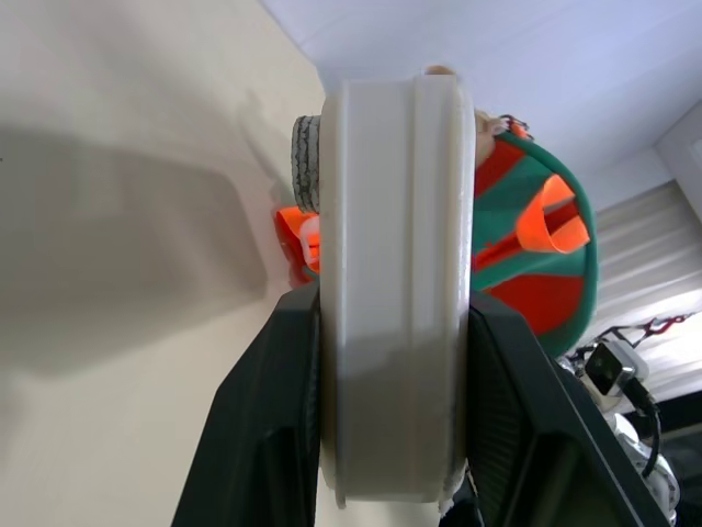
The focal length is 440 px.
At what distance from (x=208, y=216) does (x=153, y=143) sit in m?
0.052

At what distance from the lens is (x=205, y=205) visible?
26.4cm

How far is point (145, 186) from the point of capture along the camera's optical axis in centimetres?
22.3

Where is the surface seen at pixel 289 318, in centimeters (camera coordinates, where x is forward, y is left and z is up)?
(7.3, 1.0, -0.9)

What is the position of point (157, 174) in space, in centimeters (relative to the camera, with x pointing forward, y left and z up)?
(23.4, 10.6, 5.0)

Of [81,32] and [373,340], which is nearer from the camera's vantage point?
[373,340]

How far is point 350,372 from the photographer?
2.94 inches

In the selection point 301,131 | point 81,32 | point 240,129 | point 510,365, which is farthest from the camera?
point 240,129

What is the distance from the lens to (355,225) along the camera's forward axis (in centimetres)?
7.6

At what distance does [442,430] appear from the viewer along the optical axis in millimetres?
75

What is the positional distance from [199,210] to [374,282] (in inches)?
8.16

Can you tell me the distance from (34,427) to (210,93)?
0.261 metres

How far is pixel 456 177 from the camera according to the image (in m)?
0.075

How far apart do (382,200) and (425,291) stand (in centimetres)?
1.8

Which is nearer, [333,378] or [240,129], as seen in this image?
[333,378]

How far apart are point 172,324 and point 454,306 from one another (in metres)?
0.165

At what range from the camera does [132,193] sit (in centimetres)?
21.3

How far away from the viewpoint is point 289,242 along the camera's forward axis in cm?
34.0

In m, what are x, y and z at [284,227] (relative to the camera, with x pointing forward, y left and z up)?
(0.336, 0.051, 0.029)

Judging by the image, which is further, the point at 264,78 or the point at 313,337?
the point at 264,78

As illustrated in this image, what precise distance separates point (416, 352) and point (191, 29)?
1.167ft

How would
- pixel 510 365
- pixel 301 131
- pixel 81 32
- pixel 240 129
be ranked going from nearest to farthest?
pixel 510 365 → pixel 301 131 → pixel 81 32 → pixel 240 129

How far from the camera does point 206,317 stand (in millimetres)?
225
